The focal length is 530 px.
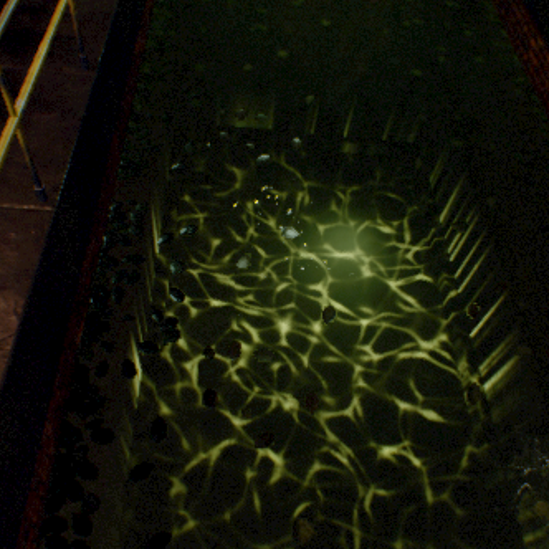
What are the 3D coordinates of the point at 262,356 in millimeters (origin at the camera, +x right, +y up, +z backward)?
(-79, -614, -3973)

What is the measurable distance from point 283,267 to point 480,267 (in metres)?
3.32

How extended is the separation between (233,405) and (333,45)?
602 cm

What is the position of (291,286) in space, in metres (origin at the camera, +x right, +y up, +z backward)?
(0.33, -0.21, -9.11)

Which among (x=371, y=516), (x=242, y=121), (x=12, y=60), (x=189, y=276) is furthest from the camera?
(x=242, y=121)

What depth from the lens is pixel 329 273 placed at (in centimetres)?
933

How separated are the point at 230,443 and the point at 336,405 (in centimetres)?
170

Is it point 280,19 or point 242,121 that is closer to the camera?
point 280,19

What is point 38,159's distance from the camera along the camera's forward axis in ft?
10.7

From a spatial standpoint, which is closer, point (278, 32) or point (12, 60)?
point (12, 60)

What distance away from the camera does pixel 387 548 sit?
6734mm

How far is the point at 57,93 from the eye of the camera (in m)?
3.62

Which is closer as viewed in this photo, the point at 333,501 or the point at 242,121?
the point at 333,501

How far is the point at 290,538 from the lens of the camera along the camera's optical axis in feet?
22.3

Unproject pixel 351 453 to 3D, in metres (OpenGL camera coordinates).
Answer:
(1.12, -2.56, -7.47)

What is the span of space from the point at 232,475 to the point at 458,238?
16.5 feet

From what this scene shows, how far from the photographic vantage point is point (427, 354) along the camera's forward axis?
809 centimetres

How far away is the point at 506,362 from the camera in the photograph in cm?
683

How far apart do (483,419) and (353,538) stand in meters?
2.38

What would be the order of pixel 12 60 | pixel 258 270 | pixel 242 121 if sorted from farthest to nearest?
1. pixel 242 121
2. pixel 258 270
3. pixel 12 60

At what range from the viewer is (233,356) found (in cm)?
395

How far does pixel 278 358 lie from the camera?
8.26 meters

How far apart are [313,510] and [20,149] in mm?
5781
